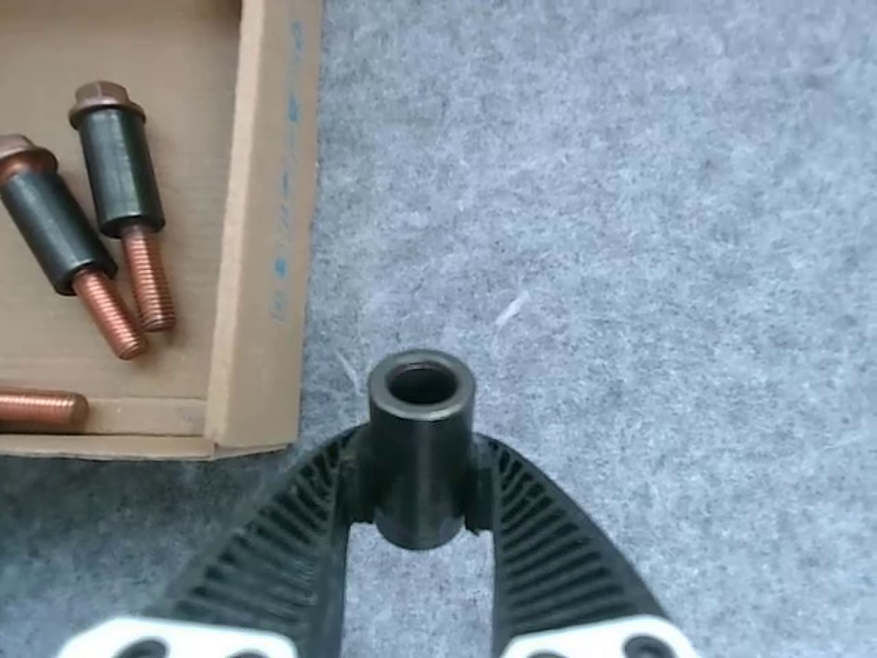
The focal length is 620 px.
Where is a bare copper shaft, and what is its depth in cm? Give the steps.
Position in the image: (92, 287)
Edge pixels: (83, 270), (138, 356)
Size in the image = sqrt((138 - 83)**2 + (356 - 270)**2) = 102 px
Real size ~ 2.9 cm
Depth = focal length * real size / size in the image = 620 * 2.9 / 102 = 17.6 cm
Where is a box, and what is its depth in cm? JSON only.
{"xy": [221, 71], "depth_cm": 20.2}
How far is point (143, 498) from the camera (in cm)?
18.3
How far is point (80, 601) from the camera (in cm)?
17.9
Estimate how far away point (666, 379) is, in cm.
18.2
